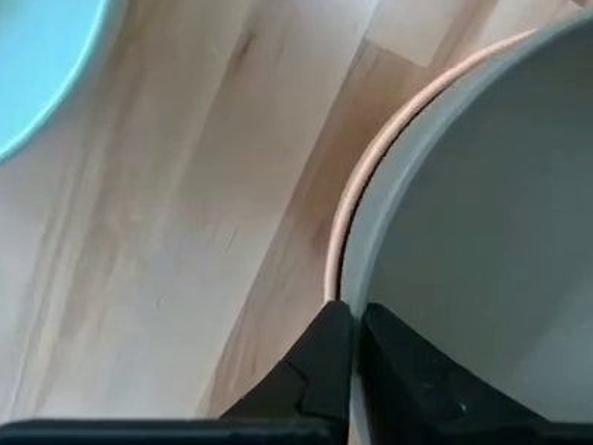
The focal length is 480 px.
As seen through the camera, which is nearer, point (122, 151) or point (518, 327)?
point (518, 327)

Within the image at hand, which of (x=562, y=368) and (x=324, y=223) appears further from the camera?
(x=324, y=223)

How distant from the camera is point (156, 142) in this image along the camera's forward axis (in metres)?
0.200

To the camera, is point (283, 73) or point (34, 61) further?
point (283, 73)

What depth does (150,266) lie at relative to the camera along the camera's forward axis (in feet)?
0.695

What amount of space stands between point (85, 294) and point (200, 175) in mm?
74

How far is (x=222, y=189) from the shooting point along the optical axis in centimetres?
20.6

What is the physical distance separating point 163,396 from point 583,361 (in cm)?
18.1

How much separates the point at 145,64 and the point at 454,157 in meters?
0.127

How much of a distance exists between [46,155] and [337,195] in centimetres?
12.0

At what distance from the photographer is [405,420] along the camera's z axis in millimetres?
67

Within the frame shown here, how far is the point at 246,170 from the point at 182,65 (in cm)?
4.8

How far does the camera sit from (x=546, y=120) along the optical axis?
0.446 feet

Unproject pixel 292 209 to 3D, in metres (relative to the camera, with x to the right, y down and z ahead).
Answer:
(-0.002, -0.006, 0.210)

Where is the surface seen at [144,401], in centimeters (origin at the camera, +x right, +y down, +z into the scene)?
(-7.3, 8.5, 22.7)

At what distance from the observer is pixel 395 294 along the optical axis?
131 millimetres

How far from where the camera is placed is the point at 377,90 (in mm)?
201

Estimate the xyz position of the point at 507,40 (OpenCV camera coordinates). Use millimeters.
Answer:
(89, -77, 200)

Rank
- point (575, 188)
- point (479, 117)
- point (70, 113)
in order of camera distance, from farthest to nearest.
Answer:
point (70, 113), point (575, 188), point (479, 117)

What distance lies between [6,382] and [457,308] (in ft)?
0.662

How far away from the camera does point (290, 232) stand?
213mm

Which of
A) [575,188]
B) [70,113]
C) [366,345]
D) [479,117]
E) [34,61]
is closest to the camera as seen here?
[366,345]

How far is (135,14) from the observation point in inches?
7.40
